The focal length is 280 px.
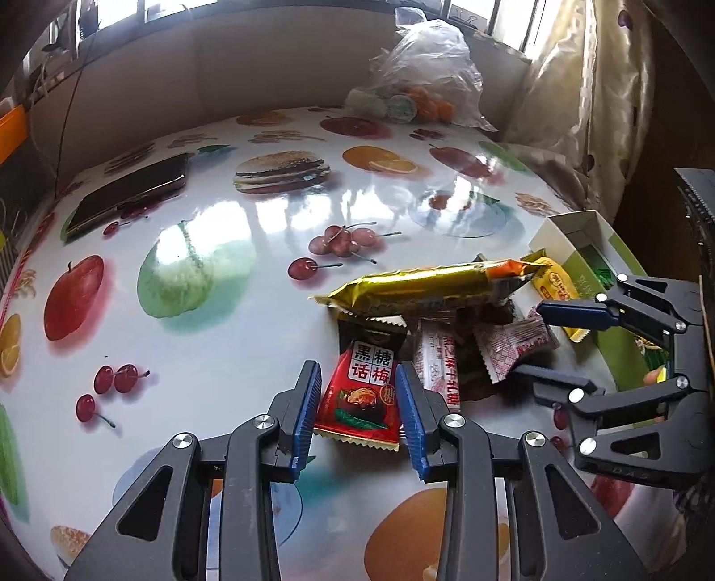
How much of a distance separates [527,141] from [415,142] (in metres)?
0.473

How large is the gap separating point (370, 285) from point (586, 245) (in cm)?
29.1

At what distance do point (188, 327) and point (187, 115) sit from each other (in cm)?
39.5

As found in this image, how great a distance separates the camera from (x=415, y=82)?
0.303 m

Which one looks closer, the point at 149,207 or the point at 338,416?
the point at 338,416

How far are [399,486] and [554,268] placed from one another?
187mm

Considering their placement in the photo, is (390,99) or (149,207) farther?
(390,99)

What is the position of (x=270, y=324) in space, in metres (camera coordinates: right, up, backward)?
(-0.047, -0.013, -0.145)

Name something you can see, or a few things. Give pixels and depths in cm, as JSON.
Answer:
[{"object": "red plum-candy packet", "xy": [362, 398], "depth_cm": 11.1}, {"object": "dark phone", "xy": [129, 197], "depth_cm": 19.0}, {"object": "glossy fruit-print tablecloth", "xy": [201, 358], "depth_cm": 12.8}, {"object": "long gold-wrapped bar", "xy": [424, 286], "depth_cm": 12.4}]

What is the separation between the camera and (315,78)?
34.9 cm

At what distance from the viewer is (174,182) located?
8.09 inches

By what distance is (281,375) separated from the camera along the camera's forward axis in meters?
0.130

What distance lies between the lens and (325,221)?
19.7cm

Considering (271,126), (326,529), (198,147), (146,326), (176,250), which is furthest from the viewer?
(271,126)

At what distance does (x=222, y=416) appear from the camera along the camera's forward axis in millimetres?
113

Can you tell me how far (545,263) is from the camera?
0.178 metres

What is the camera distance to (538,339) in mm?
137

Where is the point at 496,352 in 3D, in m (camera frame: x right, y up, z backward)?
(0.076, -0.028, -0.134)
